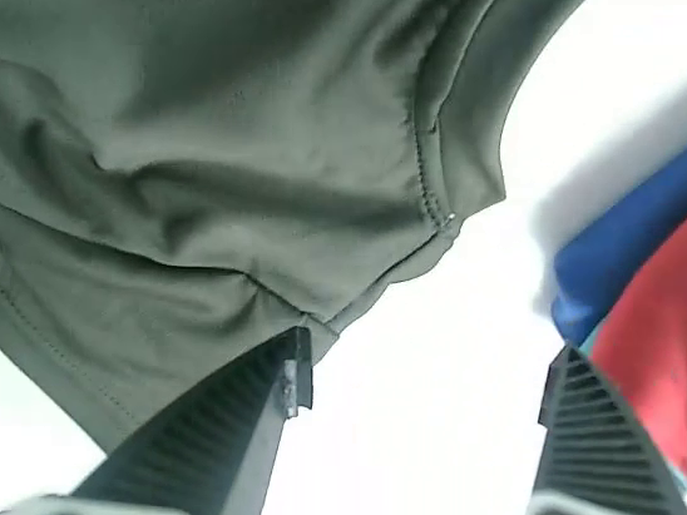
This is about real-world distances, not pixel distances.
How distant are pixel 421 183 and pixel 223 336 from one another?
0.09 meters

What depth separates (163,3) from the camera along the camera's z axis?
6.30 inches

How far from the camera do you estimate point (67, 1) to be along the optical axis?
6.29 inches

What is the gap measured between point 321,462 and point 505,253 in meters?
0.11

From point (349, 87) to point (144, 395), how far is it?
13.2 cm

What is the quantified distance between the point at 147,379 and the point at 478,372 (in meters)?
0.12

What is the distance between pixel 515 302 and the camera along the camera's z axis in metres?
0.19

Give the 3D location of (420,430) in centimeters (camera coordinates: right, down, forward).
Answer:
(2.9, 6.6, 21.4)

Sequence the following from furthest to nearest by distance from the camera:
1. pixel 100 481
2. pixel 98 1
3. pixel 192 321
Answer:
pixel 192 321
pixel 98 1
pixel 100 481

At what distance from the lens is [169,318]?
0.646ft

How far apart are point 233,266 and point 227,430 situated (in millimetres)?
99

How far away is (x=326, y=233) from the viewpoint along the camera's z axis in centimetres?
18.6

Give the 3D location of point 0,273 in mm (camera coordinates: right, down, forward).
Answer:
(-116, 6, 192)

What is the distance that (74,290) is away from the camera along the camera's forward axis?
0.19m

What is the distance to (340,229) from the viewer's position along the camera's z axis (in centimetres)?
18.5

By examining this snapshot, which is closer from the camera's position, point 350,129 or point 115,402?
point 350,129

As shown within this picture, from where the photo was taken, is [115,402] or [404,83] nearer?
[404,83]

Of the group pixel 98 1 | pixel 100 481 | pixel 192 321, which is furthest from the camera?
pixel 192 321

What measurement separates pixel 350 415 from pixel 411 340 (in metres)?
0.04

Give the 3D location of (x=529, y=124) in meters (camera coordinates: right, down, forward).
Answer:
(0.056, -0.040, 0.172)

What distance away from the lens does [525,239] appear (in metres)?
0.19

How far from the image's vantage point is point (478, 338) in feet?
0.66

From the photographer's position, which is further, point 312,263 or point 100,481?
point 312,263
